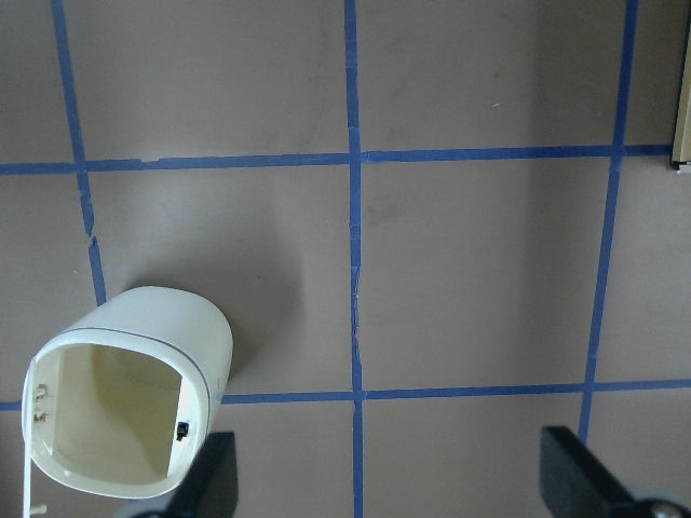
Find how much deeper the spot at pixel column 554, row 400 is than the spot at pixel column 139, row 442 in this image. Give it in mm.

82mm

Find how much deeper the spot at pixel column 1, row 390 is than the spot at pixel column 559, row 64 in this image. Give it in mm.

74mm

Camera-to-spot at pixel column 378, row 367 range, in mm?

501mm

